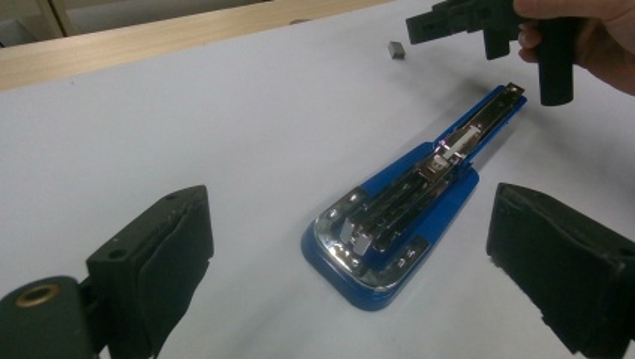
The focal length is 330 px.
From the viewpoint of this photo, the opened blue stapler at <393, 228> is 6 in away.
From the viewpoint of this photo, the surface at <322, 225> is 7 in away.
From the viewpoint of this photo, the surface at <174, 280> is 3 in away.
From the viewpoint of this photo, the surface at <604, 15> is 8 in away.
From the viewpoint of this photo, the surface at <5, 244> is 6 in away.
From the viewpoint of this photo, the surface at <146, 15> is 54 in away.
